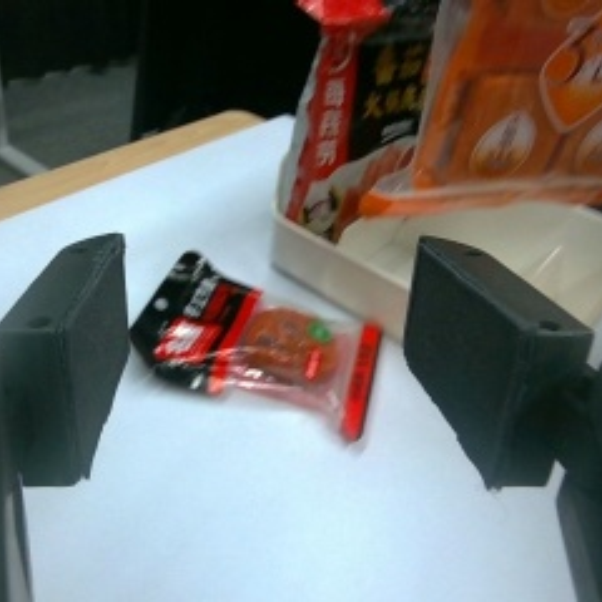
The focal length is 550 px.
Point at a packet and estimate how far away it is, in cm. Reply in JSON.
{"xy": [221, 339], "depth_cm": 34.5}
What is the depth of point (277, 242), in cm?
41.8
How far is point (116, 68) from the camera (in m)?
2.65
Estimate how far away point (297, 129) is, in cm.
37.8
